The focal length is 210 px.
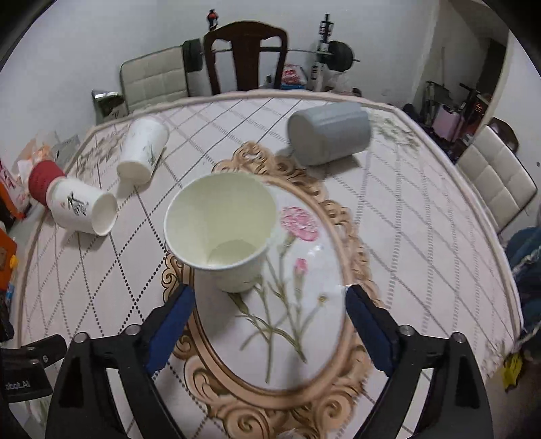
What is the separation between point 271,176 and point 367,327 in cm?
22.4

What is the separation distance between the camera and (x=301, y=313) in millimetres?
173

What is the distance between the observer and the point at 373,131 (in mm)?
377

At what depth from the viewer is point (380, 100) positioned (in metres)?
2.208

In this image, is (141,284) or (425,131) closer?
(141,284)

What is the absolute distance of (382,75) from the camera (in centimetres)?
187.5

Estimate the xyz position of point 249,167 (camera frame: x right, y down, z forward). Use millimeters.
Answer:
(-28, -71, 280)

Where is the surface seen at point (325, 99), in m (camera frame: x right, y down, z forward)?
(0.140, -0.308, 0.455)

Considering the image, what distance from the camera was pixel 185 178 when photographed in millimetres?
265

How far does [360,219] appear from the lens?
23.7 centimetres

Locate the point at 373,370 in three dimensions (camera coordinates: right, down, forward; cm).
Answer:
(9.7, 13.8, 13.8)

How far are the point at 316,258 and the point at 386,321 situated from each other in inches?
5.27

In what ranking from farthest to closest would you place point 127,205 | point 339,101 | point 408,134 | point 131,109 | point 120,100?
point 131,109
point 120,100
point 339,101
point 408,134
point 127,205

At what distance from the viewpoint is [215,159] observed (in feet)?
0.948

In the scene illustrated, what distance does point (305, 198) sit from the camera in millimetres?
251

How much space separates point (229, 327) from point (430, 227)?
11.48 inches

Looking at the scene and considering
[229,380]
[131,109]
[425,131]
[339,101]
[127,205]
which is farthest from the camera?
[425,131]

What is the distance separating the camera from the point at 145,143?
0.235m

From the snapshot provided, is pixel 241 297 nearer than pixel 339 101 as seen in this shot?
Yes

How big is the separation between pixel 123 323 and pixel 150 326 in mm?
142

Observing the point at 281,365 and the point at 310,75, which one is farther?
the point at 310,75

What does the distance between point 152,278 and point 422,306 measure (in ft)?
0.963

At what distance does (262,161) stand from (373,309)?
249 mm
